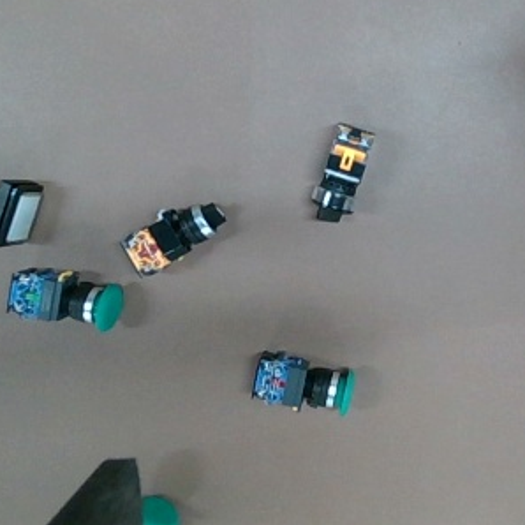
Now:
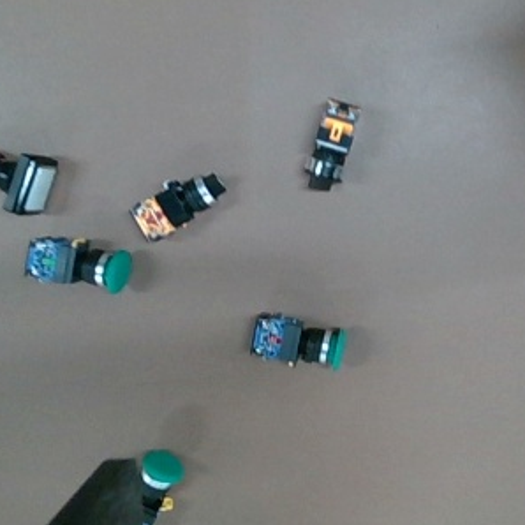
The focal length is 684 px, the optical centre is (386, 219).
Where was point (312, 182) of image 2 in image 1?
[320, 213]
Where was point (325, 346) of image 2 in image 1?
[332, 389]
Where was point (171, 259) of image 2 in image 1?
[166, 294]
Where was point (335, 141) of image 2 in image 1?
[346, 170]
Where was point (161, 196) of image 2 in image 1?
[155, 227]
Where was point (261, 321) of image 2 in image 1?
[263, 362]
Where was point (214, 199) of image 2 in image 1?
[212, 231]
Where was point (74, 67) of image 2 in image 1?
[61, 85]
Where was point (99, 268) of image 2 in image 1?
[88, 304]
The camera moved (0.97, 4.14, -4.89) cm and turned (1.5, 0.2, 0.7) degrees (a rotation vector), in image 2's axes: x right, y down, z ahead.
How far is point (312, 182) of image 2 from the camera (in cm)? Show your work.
Same point in image 1: (320, 213)
Lens distortion: small
Corrected for the turn = (320, 213) rotated by (-1.5, -0.2, -0.7) degrees = (318, 232)
Disparity in y = 232 - 182 = 50 px
Pixels from centre = 232 - 219 = 13 px
Depth = (focal length * move down - pixels from centre * move ahead) / disparity = (684 * 4.14 - 13 * (-4.89)) / 50 = (2831.76 - (-63.57)) / 50 = 2895.33 / 50 = 57.9 cm
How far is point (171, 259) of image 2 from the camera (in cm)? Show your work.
Same point in image 1: (166, 294)
Lens distortion: small
Corrected for the turn = (166, 294) rotated by (-1.5, -0.2, -0.7) degrees = (164, 315)
Disparity in y = 315 - 259 = 56 px
Pixels from centre = 315 - 219 = 96 px
Depth = (focal length * move down - pixels from centre * move ahead) / disparity = (684 * 4.14 - 96 * (-4.89)) / 56 = (2831.76 - (-469.44)) / 56 = 3301.2 / 56 = 58.9 cm
